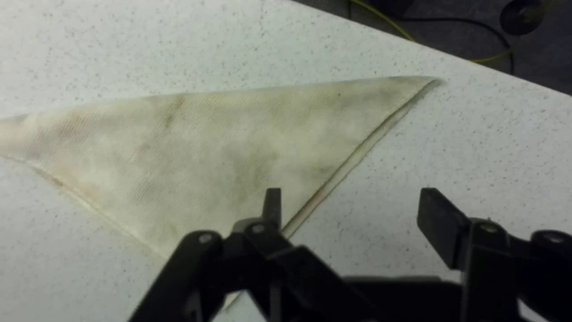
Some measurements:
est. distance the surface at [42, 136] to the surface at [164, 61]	12.7 cm
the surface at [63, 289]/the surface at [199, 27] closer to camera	the surface at [199, 27]
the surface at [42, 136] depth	28.4 cm
